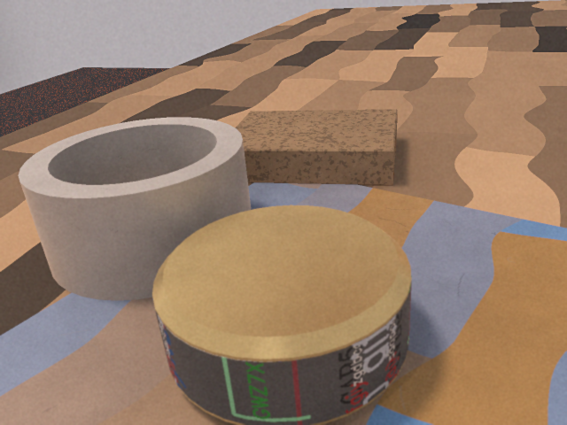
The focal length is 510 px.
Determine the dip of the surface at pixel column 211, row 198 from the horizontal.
90 degrees.

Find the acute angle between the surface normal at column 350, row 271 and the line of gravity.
0 degrees.

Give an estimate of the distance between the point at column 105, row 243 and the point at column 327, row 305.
0.101 m.

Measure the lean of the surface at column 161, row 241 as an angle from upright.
0 degrees.

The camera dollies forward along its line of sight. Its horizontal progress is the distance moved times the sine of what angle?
63 degrees.

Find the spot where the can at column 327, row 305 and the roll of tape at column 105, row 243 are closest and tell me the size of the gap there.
0.012 m.

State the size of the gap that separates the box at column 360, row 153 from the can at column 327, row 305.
0.091 m.

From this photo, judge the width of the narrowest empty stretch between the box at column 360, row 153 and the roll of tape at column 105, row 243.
0.021 m.

